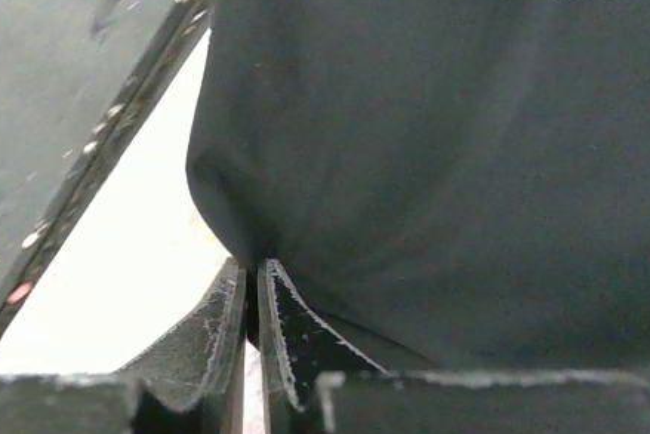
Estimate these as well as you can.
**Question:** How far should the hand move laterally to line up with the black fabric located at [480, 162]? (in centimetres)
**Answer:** 5.3 cm to the right

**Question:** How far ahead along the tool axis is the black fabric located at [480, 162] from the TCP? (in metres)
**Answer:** 0.011 m

